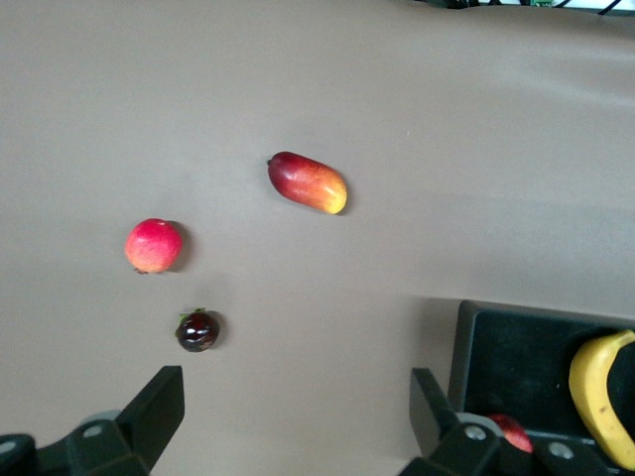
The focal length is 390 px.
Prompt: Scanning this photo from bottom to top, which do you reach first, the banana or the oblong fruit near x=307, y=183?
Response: The banana.

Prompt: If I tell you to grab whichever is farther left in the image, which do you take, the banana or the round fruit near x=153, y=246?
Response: The round fruit.

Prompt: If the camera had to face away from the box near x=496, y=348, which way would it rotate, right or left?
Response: Left.

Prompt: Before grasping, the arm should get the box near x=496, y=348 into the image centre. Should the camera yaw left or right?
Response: Right.

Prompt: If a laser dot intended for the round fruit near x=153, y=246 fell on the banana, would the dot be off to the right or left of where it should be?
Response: Right.

